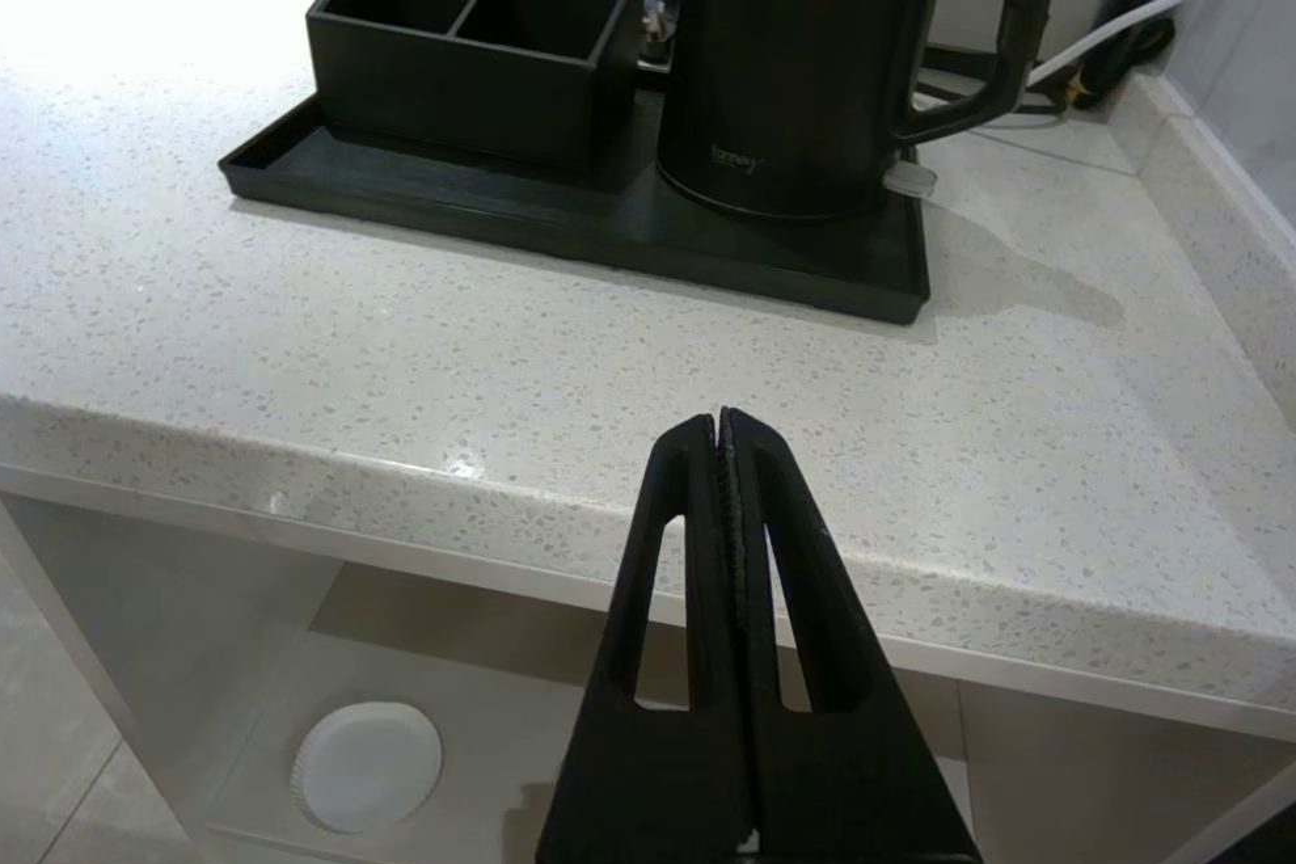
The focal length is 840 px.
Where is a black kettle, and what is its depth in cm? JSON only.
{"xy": [794, 116], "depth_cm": 41.8}
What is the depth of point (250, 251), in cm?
38.0
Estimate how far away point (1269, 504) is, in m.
0.341
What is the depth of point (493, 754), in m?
0.660
